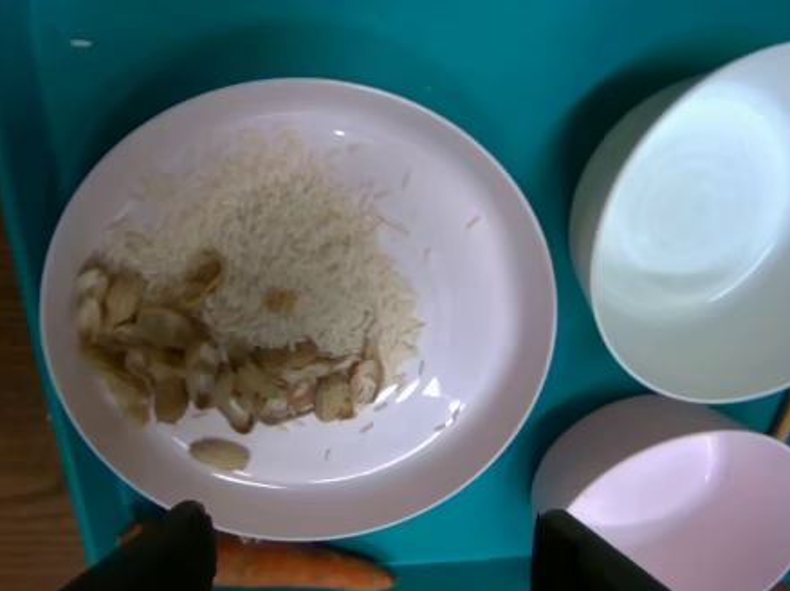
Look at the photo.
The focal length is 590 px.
Input: Edge to edge, how wide is the plate at (334, 480)?
Output: 18.5 cm.
Input: Who is nearer to the camera, the plate at (334, 480) or the teal tray at (531, 69)?
Output: The teal tray.
